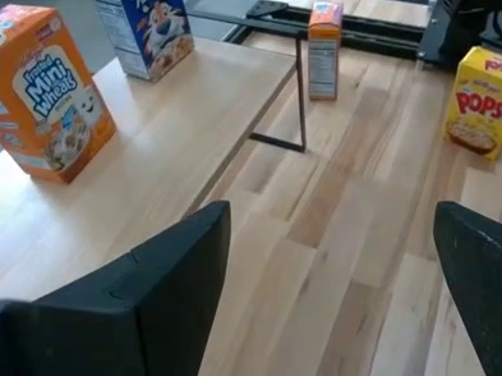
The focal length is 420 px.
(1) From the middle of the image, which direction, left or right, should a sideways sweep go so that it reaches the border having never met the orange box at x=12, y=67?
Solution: right
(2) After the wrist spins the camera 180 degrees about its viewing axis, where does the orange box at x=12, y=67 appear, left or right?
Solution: right
